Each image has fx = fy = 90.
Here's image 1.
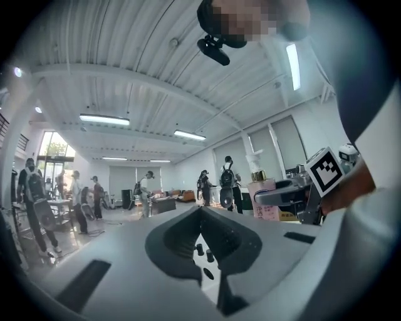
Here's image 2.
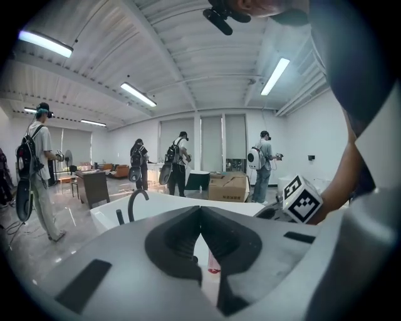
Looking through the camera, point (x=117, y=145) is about 15 ft away.
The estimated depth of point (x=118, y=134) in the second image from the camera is 15 ft.
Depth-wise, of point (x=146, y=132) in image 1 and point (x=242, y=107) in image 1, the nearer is point (x=242, y=107) in image 1.
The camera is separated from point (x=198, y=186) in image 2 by 9 ft.
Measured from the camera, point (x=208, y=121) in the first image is 9 ft away.
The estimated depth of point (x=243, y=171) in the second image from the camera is 11 ft.
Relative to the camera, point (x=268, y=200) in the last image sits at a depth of 7 ft.
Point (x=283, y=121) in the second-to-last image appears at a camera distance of 8 ft.
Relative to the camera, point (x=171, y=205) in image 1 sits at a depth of 8 ft.
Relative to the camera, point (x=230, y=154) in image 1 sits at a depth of 14 ft.
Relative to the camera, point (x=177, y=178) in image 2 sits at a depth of 7 ft.
